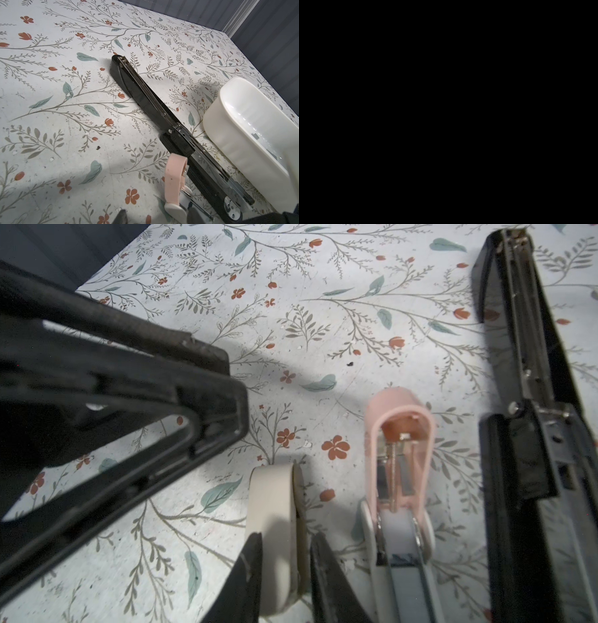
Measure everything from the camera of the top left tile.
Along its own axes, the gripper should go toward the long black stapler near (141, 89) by 20 millimetres to the left and 25 millimetres up.
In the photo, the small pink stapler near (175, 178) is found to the right of the gripper.
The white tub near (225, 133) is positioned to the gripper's right.
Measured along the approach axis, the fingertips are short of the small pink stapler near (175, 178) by 49 millimetres.
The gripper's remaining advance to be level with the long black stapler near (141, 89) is 176 millimetres.
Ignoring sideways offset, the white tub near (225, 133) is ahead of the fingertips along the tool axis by 160 millimetres.
